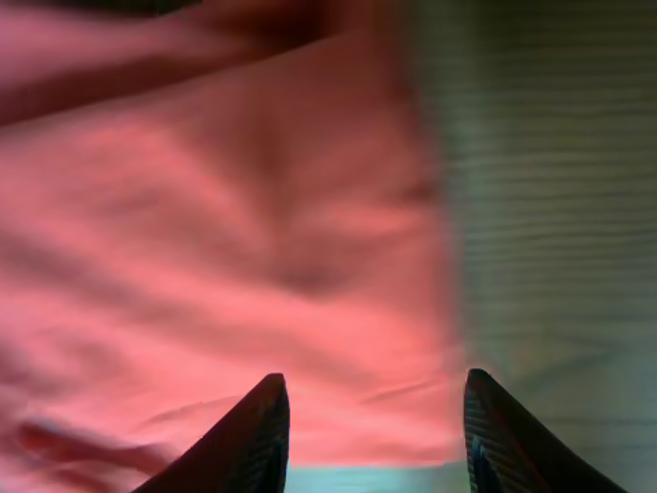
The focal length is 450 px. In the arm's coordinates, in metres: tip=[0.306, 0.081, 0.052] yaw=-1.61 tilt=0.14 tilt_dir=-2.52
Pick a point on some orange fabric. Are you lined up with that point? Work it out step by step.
Orange fabric: at (193, 221)
Going straight down, the gripper lands at: (358, 246)
Offset right in the image ~ -0.053 m
Offset up in the image ~ 0.012 m
Image right, in the arm's axes = (cos(yaw), sin(yaw)) = (cos(-1.61), sin(-1.61)) = (-0.039, -0.999)
Image up, in the arm's axes = (-sin(yaw), cos(yaw)) = (0.999, -0.039)
Move = offset right * image right + offset up * image up = -0.053 * (-0.039, -0.999) + 0.012 * (0.999, -0.039) = (0.014, 0.052) m
Target = tip + move = (0.306, 0.081) + (0.014, 0.052) = (0.320, 0.133) m
Distance to move = sqrt(0.014**2 + 0.052**2) = 0.054 m
Lined up (within 0.02 m)? 0.054 >= 0.02, so no
